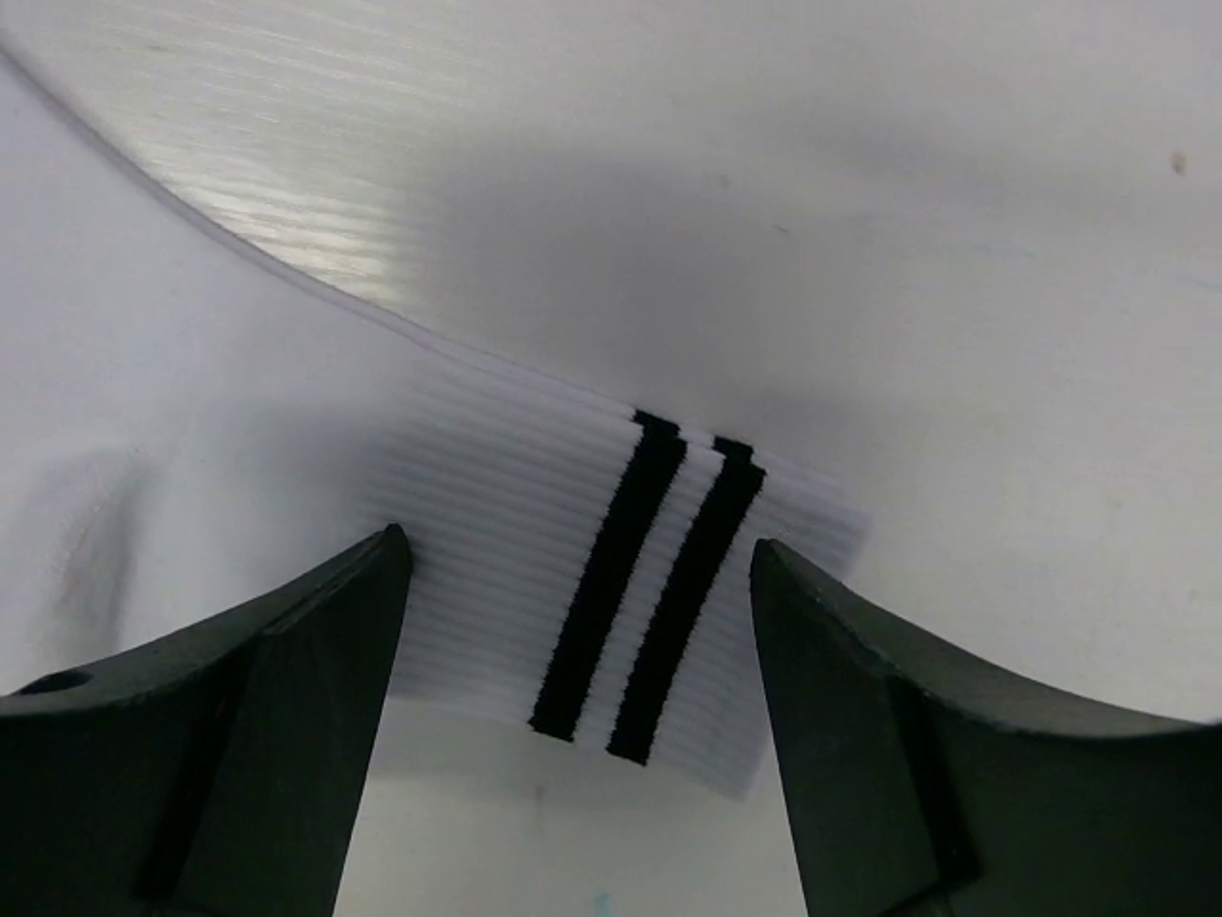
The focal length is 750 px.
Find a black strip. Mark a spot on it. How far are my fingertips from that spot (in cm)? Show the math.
Where the fingertips would meet: at (578, 552), depth: about 14.9 cm
Black strip: at (659, 453), depth: about 15.5 cm
Forward = object depth - fingertip depth = 15.5 - 14.9 = 0.6 cm
Right of the fingertips: about 1.7 cm
Down from the fingertips: about -2.0 cm
Distance = sqrt(forward^2 + right^2 + down^2) = sqrt(0.6^2 + 1.7^2 + (-2.0)^2) = 2.7 cm
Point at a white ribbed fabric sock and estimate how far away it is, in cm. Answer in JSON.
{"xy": [218, 419], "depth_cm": 14.0}
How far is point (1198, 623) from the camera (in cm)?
19.7
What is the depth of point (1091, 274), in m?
0.166
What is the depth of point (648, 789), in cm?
17.8
